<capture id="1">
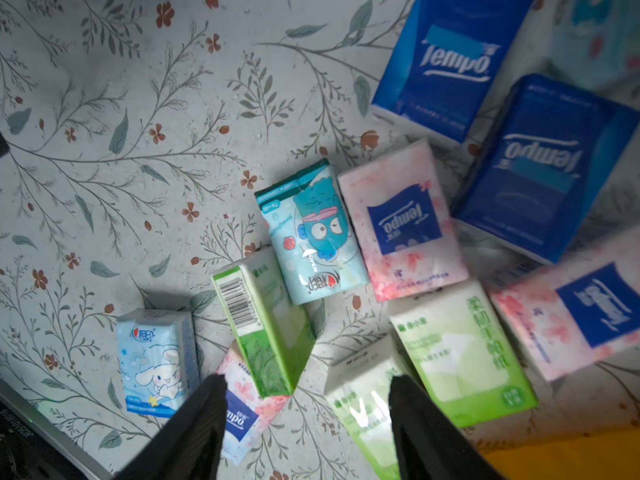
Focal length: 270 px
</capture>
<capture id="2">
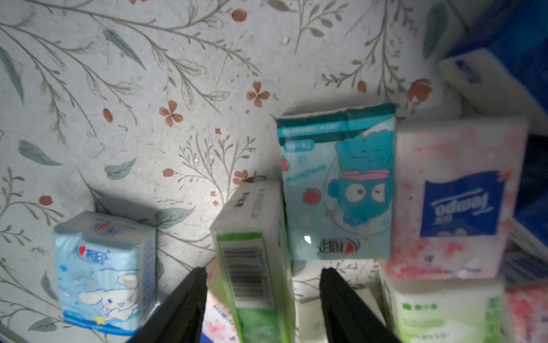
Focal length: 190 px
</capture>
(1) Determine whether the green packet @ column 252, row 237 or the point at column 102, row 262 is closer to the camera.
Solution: the green packet @ column 252, row 237
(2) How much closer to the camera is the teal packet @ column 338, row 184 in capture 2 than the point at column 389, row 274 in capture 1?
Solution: 6.4 cm
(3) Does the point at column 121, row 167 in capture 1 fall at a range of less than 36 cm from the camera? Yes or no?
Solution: yes
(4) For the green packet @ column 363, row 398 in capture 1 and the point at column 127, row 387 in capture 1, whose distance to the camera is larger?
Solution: the point at column 127, row 387 in capture 1
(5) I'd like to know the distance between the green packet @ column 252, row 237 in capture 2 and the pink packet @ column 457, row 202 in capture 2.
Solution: approximately 9.6 cm
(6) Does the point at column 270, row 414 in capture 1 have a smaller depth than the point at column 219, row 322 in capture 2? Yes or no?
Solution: no
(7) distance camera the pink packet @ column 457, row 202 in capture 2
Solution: approximately 9.0 cm
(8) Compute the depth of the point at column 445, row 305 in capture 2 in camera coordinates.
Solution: approximately 10.3 cm
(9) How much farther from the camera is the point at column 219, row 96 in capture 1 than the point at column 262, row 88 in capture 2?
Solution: 8.2 cm
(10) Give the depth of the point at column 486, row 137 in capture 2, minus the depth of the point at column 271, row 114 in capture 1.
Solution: -10.9 cm
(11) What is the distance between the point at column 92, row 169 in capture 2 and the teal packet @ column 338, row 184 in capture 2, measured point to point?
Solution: approximately 16.4 cm
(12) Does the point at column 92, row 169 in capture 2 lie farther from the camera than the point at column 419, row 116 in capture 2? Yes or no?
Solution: yes
